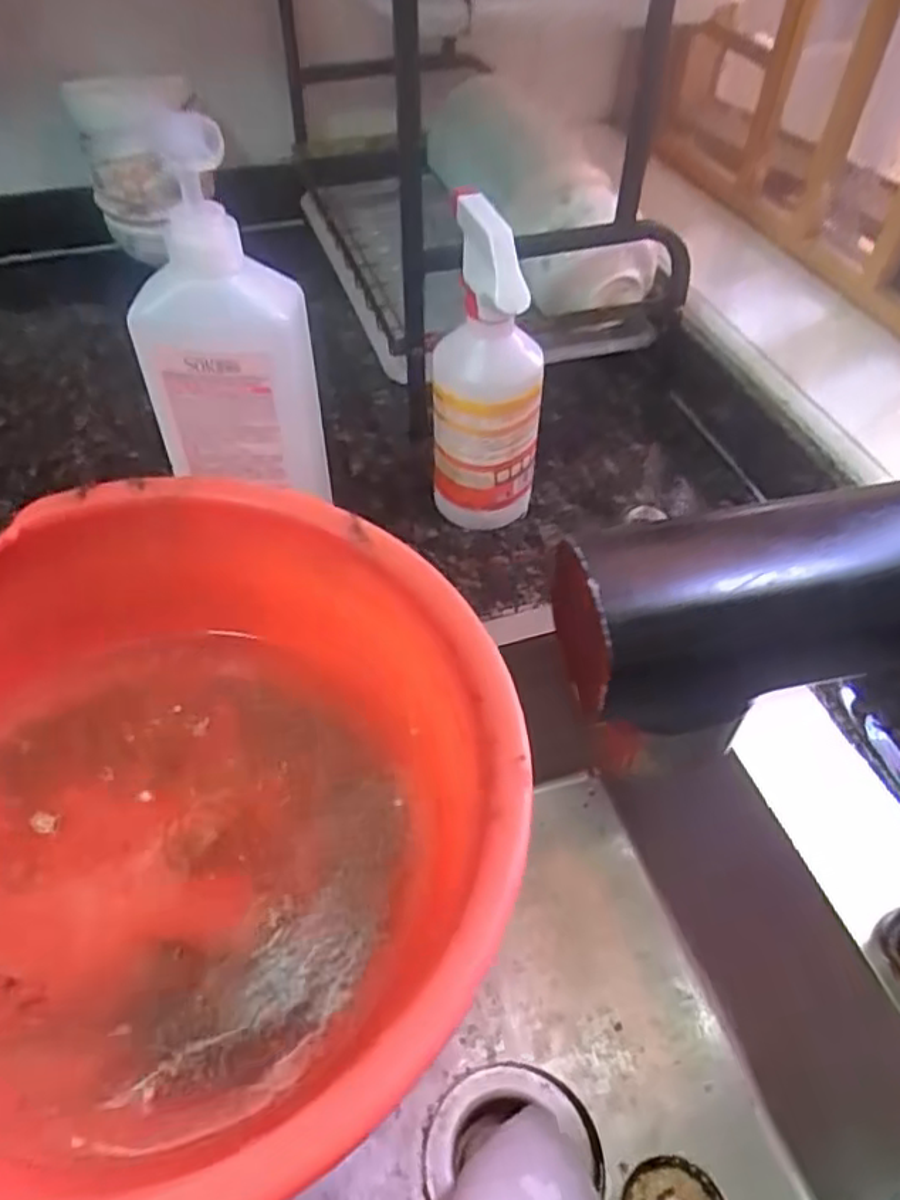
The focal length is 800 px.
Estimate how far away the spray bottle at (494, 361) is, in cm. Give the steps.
Opposite edges: (481, 194), (481, 531)
True size ≈ 21.8 cm
Apparent size = 531 − 194 = 337 px
Depth = focal length × true size / apparent size = 800 × 21.8 / 337 = 51.8 cm
